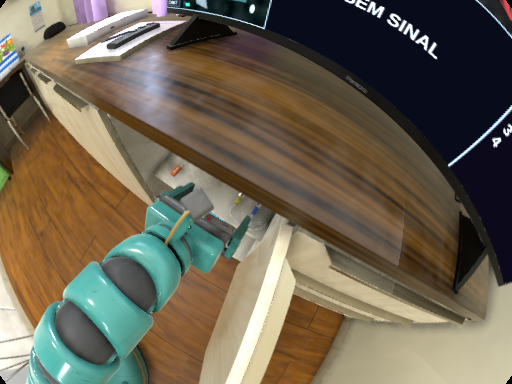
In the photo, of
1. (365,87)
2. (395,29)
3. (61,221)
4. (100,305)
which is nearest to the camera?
(100,305)

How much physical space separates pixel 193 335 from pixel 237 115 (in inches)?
35.73

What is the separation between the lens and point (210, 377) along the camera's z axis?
22.0 centimetres

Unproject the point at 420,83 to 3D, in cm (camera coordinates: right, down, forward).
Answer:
(19.8, -13.1, 14.0)

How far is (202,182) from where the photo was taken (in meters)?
0.577

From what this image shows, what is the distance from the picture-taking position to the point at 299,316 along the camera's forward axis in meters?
0.784

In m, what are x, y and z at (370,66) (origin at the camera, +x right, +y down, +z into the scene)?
(0.147, -0.161, 0.175)

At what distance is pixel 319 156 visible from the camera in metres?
0.226

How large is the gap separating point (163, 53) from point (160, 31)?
0.516 ft

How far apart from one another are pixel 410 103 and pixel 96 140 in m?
0.792

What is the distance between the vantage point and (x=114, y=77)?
244 millimetres

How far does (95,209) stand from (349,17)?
1.278 meters

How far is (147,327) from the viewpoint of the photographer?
11.7cm

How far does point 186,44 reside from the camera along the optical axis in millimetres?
323

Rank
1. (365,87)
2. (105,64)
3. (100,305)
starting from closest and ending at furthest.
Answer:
(100,305) < (365,87) < (105,64)

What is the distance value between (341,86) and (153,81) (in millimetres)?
375

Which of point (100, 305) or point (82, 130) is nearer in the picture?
point (100, 305)

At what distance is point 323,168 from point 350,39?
0.180m

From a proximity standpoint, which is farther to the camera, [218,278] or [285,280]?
[218,278]

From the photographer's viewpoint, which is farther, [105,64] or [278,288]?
[105,64]

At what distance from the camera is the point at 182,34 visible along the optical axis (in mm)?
294

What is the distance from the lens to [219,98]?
0.245 meters

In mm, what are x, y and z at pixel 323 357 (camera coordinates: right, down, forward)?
(354, 869, 683)
